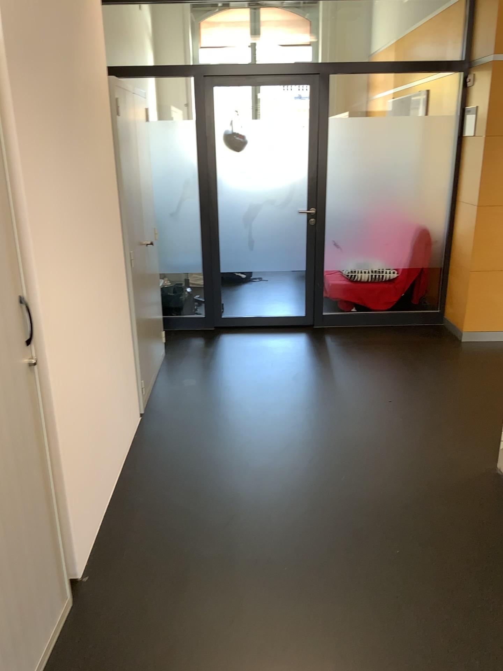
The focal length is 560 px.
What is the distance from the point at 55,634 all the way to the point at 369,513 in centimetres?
134

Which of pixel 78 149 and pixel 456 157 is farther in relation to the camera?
pixel 456 157

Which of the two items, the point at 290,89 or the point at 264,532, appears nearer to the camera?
the point at 264,532

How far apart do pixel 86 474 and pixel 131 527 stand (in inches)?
12.8

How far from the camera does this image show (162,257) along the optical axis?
478 centimetres

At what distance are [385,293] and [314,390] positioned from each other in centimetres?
155

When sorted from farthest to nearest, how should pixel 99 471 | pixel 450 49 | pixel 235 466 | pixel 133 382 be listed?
pixel 450 49 > pixel 133 382 > pixel 235 466 > pixel 99 471

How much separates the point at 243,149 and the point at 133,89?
1.12 metres

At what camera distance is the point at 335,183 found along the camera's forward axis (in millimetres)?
4637

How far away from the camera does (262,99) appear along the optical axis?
4.47 metres

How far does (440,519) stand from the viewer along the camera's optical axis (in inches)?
95.2

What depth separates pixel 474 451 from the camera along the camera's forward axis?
2.94 meters

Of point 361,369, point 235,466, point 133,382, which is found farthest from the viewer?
point 361,369

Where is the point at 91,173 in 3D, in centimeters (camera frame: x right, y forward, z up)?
(-70, 247, 68)

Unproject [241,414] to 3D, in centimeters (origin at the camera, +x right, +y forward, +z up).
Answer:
(-6, 339, -52)

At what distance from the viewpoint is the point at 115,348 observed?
2.83m

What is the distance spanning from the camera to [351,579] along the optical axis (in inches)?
82.7

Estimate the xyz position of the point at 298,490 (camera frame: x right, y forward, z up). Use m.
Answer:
(0.23, 2.65, -0.77)

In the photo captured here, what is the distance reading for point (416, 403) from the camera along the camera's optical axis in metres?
3.49

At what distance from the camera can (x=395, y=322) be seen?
4.86 metres

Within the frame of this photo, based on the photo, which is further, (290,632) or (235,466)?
(235,466)

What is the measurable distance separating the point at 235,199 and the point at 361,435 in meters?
2.42

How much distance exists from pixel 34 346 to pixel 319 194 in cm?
340
